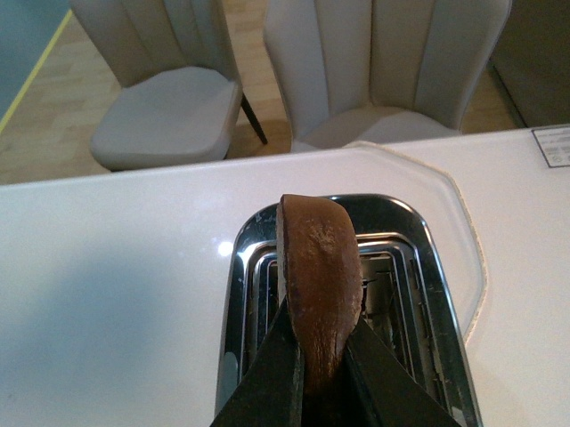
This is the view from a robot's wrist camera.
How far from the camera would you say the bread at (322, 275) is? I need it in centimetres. About 8.2 centimeters.
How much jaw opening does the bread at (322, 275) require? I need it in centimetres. 1.9 centimeters wide.
